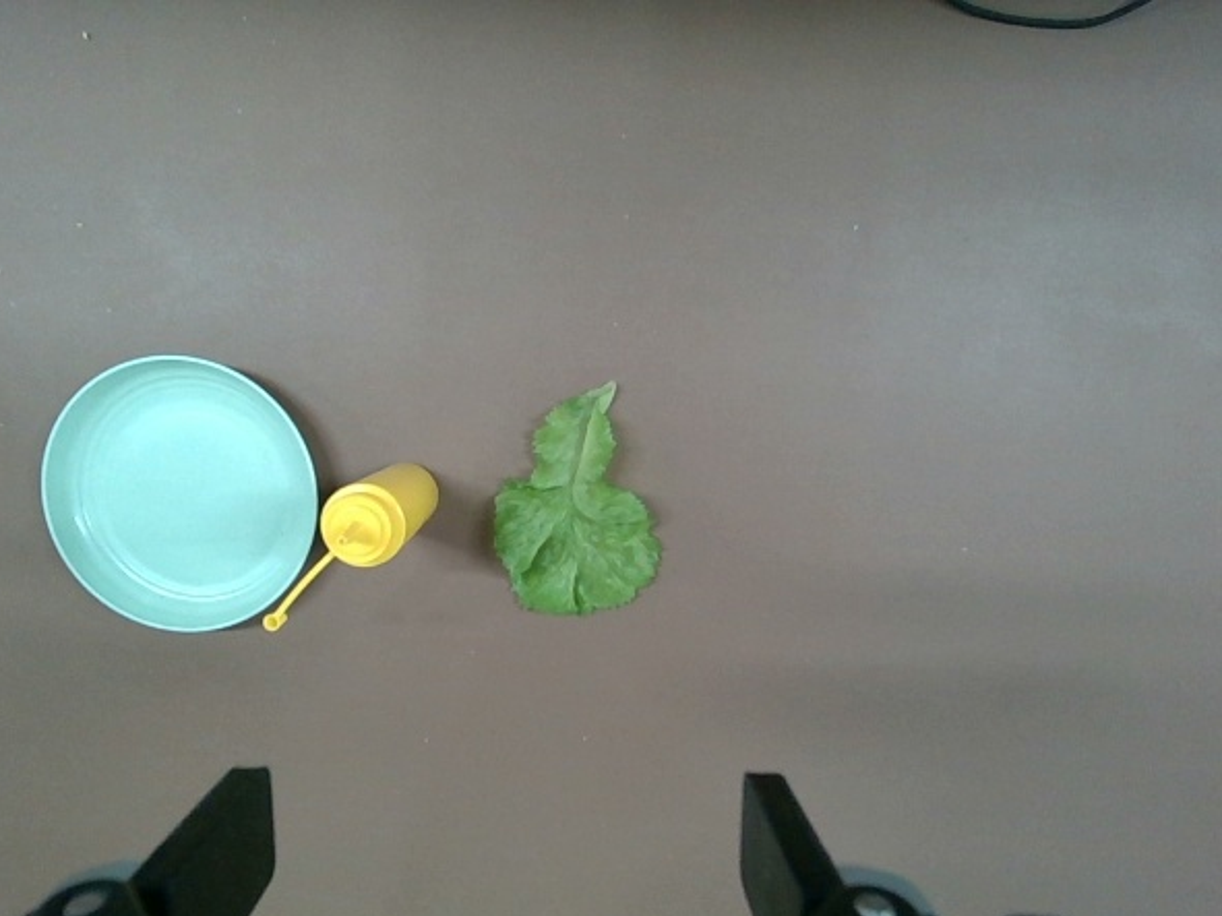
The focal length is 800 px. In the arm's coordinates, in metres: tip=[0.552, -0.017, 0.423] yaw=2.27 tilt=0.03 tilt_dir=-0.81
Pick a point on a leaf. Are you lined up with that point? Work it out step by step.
Leaf: at (577, 546)
Where the gripper would land: (563, 515)
Error right in the picture: about 0.010 m
Error up in the picture: about -0.024 m
Picture right, in the arm's axes = (cos(yaw), sin(yaw)) = (cos(2.27), sin(2.27)) = (-0.644, 0.765)
Picture up, in the arm's axes = (-sin(yaw), cos(yaw)) = (-0.765, -0.644)
Move = error right * picture right + error up * picture up = 0.010 * (-0.644, 0.765) + (-0.024) * (-0.765, -0.644) = (0.012, 0.023) m
Goal = tip + move = (0.552, -0.017) + (0.012, 0.023) = (0.564, 0.006) m
Length of the move = sqrt(0.012^2 + 0.023^2) = 0.026 m
Lined up (within 0.02 m)? 0.026 >= 0.02, so no
